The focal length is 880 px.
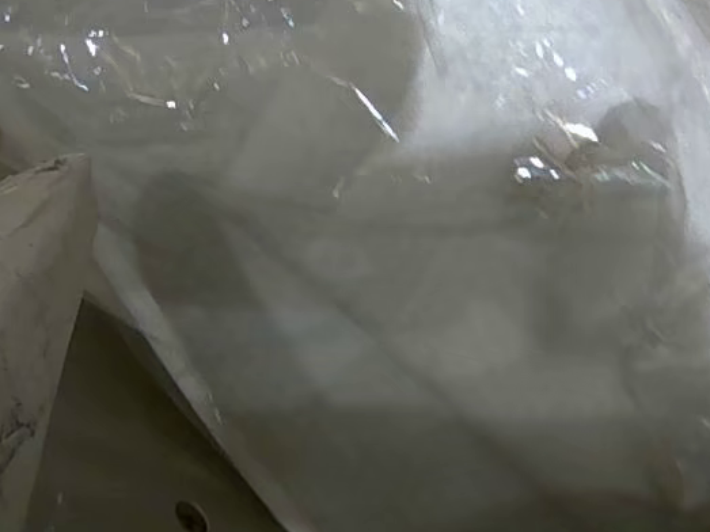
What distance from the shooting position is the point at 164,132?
0.482 ft

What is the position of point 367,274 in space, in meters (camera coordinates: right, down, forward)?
(0.002, 0.002, 0.157)

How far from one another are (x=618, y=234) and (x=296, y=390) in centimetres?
6.6

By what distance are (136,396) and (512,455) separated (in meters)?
0.073

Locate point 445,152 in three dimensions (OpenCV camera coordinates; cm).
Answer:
(1.6, -2.0, 15.7)

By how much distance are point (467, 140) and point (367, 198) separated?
2.1 centimetres

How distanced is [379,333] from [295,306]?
0.016m

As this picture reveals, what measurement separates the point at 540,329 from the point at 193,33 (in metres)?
0.083

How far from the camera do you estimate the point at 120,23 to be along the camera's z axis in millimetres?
147

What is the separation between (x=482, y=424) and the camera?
167 millimetres

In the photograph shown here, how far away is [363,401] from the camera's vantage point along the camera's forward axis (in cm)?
16.2

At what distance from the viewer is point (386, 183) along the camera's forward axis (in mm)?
155

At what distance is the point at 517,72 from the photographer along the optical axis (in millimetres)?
157

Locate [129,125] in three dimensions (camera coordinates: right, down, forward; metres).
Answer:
(-0.038, -0.024, 0.146)

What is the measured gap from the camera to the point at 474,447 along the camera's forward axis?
0.167 metres

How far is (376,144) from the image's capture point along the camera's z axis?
0.154 metres

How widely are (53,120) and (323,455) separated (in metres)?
0.077

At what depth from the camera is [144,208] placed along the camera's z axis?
0.149 metres
